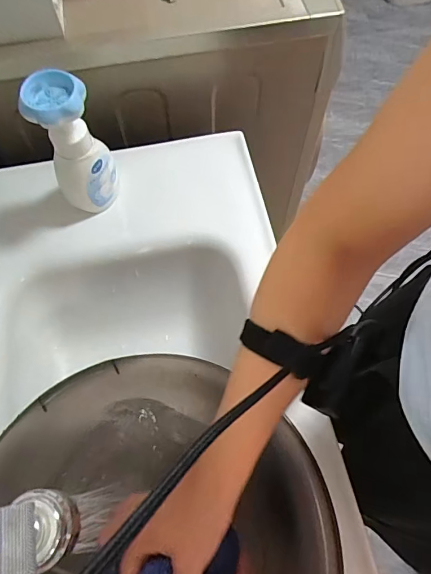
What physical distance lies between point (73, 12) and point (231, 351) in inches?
22.90

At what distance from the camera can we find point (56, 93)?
18.45 inches

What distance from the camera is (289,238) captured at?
1.055ft

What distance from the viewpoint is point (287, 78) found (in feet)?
2.227

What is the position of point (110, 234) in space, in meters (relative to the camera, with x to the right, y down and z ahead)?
(-0.166, -0.083, 0.666)

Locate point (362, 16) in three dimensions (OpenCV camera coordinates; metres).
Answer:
(0.646, -1.192, 1.848)

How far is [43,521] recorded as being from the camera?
10.56 inches

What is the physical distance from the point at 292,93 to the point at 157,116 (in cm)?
23.1

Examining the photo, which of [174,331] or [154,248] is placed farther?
[174,331]

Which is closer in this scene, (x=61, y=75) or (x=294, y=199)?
(x=61, y=75)

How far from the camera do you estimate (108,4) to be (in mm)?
643

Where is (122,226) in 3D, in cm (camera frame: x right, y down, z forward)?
(-14.7, -9.6, 66.8)

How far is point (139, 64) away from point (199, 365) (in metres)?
0.438

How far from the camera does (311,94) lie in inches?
28.40

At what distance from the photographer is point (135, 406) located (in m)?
0.544

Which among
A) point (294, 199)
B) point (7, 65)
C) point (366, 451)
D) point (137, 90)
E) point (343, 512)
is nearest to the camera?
point (343, 512)

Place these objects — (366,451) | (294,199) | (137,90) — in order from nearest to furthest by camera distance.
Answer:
(366,451) → (137,90) → (294,199)

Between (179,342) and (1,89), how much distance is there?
452 millimetres

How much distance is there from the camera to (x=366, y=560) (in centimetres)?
41.5

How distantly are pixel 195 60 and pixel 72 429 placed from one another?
0.542m

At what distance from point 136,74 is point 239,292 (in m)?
0.360

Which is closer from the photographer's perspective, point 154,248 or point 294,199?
point 154,248

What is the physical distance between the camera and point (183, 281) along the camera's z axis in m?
0.633
